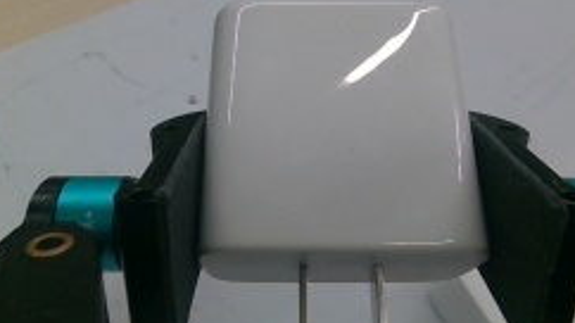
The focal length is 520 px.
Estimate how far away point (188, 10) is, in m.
0.31
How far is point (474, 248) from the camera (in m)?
0.09
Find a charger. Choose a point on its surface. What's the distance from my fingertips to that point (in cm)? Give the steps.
Where the fingertips would meet: at (331, 181), depth: about 11.4 cm
Charger: at (340, 191), depth: about 9.1 cm
Ahead = object depth - fingertip depth = 9.1 - 11.4 = -2.3 cm
Right of the fingertips: about 0.0 cm
Down from the fingertips: about 0.0 cm
Distance = sqrt(ahead^2 + right^2 + down^2) = sqrt((-2.3)^2 + 0.0^2 + 0.0^2) = 2.3 cm
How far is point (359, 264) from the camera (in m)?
0.09
